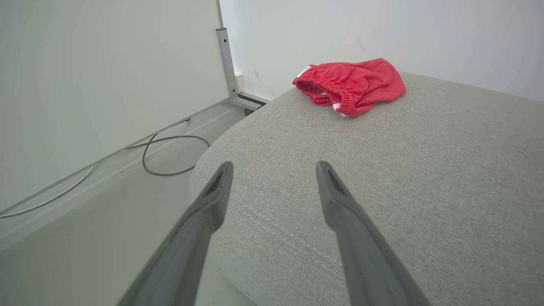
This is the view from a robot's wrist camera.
Point (223, 183) has a depth from the camera of 9.0 centimeters.
The depth of point (80, 265) is 49.6 centimeters.
Relative to the camera, point (310, 92) sits at a depth of 34.1 centimeters.
The picture puts point (174, 25) at a depth of 67.5 centimeters.
Of point (491, 84) and point (241, 189), the more distant from the viewpoint is point (491, 84).
In the real scene, point (310, 92) and point (80, 265) are separated by 68.2 centimeters, point to point.
The range from the camera to point (460, 74) is 51.7 centimeters.
